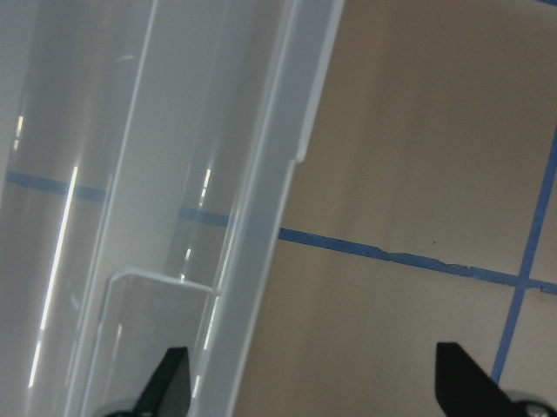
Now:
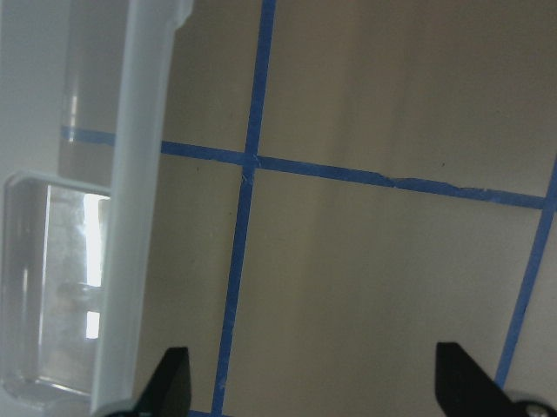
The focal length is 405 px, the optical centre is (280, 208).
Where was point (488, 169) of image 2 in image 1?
[471, 249]
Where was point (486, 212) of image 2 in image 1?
[469, 287]
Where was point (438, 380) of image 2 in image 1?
on the gripper
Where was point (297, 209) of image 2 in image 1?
[301, 277]
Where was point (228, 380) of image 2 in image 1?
out of view
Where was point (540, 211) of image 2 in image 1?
[513, 288]
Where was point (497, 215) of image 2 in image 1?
[478, 290]
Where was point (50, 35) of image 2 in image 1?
[75, 97]
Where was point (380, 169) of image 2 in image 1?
[379, 244]
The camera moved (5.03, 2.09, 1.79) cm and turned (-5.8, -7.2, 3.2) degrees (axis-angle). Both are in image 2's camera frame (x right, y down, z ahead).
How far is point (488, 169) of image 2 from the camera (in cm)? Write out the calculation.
In image 1: (471, 249)
Lens distortion: small
With the camera's turn undone = (471, 249) rotated by (5.8, 7.2, -3.2) degrees = (538, 196)
Disparity in x = 538 − 488 = 50 px
Pixels from centre = 538 − 280 = 258 px
Depth = (focal length × move right − pixels from centre × move ahead) ÷ disparity = (405 × 5.03 − 258 × 1.79) ÷ 50 = (2037.15 − 461.82) ÷ 50 = 1575.33 ÷ 50 = 31.5 cm
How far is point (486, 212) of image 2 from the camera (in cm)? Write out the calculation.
In image 1: (469, 287)
Lens distortion: small
With the camera's turn undone = (469, 287) rotated by (5.8, 7.2, -3.2) degrees = (535, 236)
Disparity in x = 535 − 486 = 49 px
Pixels from centre = 535 − 280 = 255 px
Depth = (focal length × move right − pixels from centre × move ahead) ÷ disparity = (405 × 5.03 − 255 × 1.79) ÷ 49 = (2037.15 − 456.45) ÷ 49 = 1580.7 ÷ 49 = 32.3 cm
